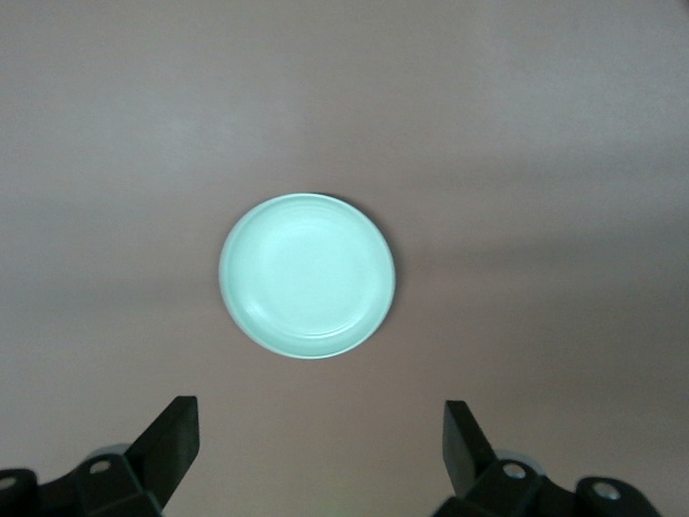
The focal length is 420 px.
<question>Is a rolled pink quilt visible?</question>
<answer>no</answer>
<question>the pale green plate @ (x=307, y=276) less than 20 cm from the end effector fingertips</question>
<answer>no</answer>
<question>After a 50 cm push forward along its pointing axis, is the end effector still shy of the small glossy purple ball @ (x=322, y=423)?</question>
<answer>I don't see any small glossy purple ball in this image.</answer>
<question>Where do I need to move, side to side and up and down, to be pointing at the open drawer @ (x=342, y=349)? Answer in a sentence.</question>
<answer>I can't find the open drawer in this picture.</answer>
